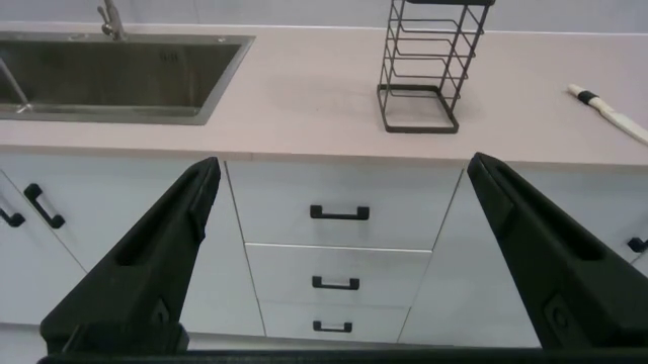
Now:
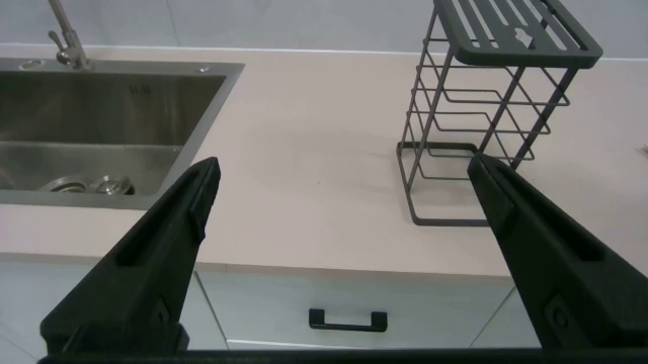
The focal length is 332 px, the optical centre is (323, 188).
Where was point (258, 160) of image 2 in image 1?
[270, 96]
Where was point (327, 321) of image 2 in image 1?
[324, 212]
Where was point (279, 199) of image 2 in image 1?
[288, 118]
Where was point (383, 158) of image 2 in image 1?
[364, 95]
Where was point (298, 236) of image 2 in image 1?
[302, 137]
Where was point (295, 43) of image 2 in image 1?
[296, 22]
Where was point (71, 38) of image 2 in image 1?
[113, 14]
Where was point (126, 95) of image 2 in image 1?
[156, 61]
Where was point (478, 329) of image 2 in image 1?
[440, 223]
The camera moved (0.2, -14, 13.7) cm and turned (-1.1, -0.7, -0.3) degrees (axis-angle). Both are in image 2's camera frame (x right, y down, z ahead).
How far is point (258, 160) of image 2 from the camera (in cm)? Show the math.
Match in image 1: (270, 96)
Lens distortion: small
With the camera's turn undone = (270, 96) rotated by (1.1, 0.7, 0.3) degrees = (274, 89)
Disparity in y = 89 - 160 = -71 px
Pixels from centre = 89 - 188 = -99 px
Depth = (focal length * move down - pixels from centre * move ahead) / disparity = (332 * (-14) - (-99) * 13.7) / (-71) = (-4648 - (-1356.3)) / (-71) = -3291.7 / (-71) = 46.4 cm
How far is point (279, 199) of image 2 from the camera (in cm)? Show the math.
Match in image 1: (288, 118)
Lens distortion: small
With the camera's turn undone = (288, 118) rotated by (1.1, 0.7, 0.3) degrees = (292, 111)
Disparity in y = 111 - 199 = -88 px
Pixels from centre = 111 - 188 = -77 px
Depth = (focal length * move down - pixels from centre * move ahead) / disparity = (332 * (-14) - (-77) * 13.7) / (-88) = (-4648 - (-1054.9)) / (-88) = -3593.1 / (-88) = 40.8 cm
